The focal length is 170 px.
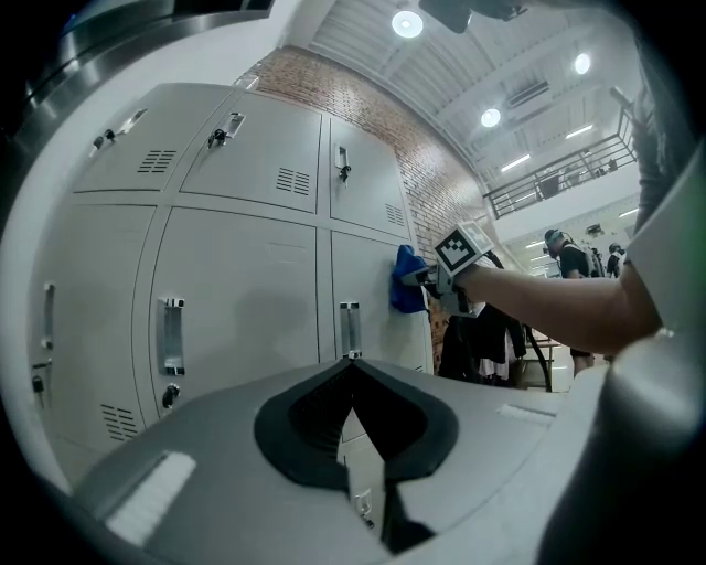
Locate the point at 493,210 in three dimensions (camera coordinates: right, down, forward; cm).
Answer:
(407.6, -204.7, 377.4)

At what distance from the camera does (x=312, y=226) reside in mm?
311

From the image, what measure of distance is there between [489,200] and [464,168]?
126.9 centimetres

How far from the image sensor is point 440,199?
187.3cm

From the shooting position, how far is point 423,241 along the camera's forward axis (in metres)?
1.383

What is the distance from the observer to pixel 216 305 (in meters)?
0.201

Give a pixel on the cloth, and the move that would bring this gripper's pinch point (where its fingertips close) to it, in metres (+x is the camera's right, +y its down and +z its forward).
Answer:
(407, 300), offset (0.117, -0.007, 0.258)

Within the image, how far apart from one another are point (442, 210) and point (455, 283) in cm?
199.6

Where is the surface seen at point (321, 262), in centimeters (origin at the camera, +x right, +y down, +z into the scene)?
(-5.9, -3.5, 30.5)

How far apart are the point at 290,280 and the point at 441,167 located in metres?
3.249

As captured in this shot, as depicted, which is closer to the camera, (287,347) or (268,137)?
(287,347)

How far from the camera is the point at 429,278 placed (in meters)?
0.308

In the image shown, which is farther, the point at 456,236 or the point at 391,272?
the point at 391,272

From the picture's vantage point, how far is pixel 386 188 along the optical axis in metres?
0.472

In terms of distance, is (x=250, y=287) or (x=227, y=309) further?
(x=250, y=287)

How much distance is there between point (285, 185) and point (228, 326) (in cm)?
27.7

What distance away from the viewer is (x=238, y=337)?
8.20 inches

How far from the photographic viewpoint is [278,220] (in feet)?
0.908
